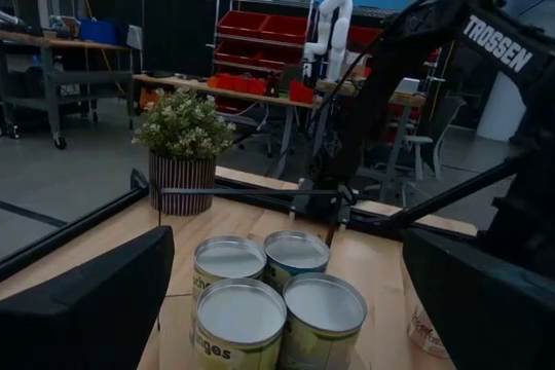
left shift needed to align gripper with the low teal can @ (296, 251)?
no
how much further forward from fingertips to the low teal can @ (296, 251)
approx. 199 millimeters
